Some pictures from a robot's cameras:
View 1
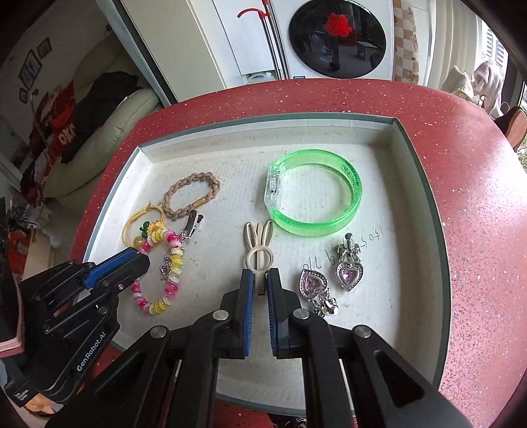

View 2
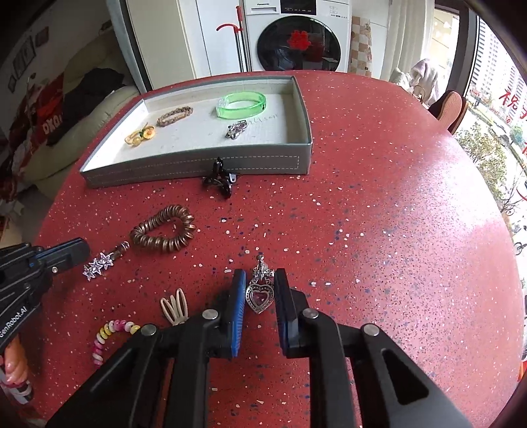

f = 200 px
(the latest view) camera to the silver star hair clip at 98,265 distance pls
5.9 inches or so.
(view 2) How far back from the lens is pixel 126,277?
The camera is 5.7 inches from pixel 126,277.
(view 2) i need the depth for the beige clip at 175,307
5.0 inches, roughly.
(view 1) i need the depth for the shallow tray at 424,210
Somewhere near 4.0 inches.
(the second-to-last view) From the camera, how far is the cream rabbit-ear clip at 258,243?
Roughly 5.6 inches from the viewpoint.
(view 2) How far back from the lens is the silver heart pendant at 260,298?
I'd estimate 4.8 inches.
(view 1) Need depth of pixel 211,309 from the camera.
Close to 5.1 inches.
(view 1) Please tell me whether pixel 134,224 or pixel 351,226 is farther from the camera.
Pixel 134,224.
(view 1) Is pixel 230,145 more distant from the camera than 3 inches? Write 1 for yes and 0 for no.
1
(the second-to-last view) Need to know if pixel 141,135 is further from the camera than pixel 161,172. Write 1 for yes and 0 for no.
1
